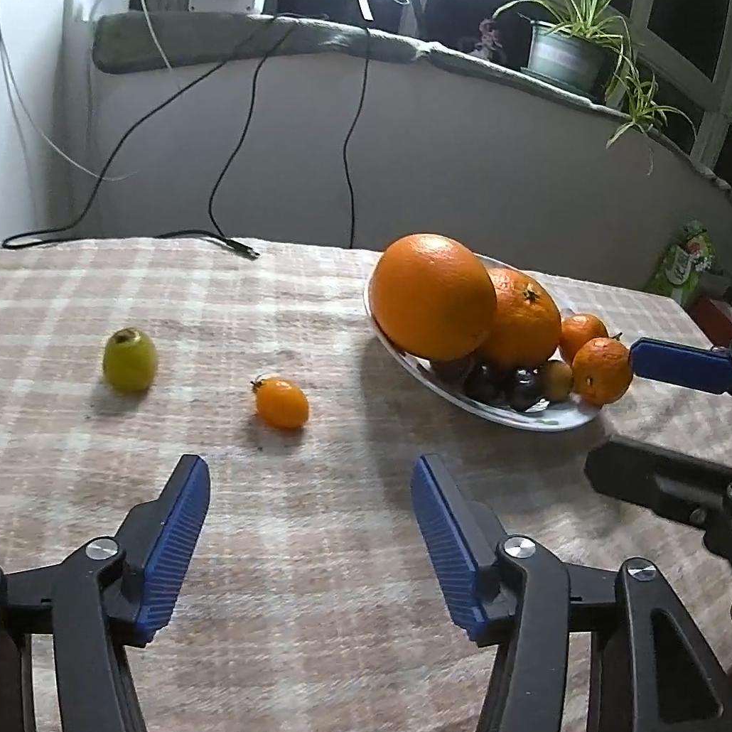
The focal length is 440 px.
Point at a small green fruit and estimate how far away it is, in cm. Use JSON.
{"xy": [131, 354], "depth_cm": 21.6}
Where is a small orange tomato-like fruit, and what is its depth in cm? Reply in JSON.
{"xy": [281, 405], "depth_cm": 21.9}
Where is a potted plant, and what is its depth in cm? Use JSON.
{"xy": [577, 52], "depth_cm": 51.0}
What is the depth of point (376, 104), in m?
0.527
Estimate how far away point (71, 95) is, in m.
0.448
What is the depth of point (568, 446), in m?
0.240
